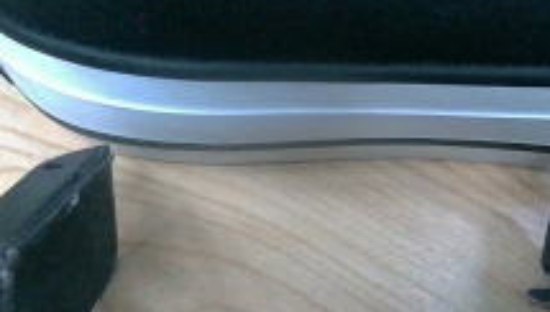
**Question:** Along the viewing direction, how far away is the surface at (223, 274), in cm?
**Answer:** Roughly 10.2 centimetres

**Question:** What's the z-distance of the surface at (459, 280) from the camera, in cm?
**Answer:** Roughly 10.1 centimetres

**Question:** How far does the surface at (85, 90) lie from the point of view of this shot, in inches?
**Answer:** Roughly 3.5 inches

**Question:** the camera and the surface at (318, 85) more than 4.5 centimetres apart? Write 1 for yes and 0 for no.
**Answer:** 1

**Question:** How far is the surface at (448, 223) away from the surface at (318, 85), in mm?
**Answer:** Roughly 40 millimetres

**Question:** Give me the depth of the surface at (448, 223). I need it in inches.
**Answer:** Roughly 4.2 inches

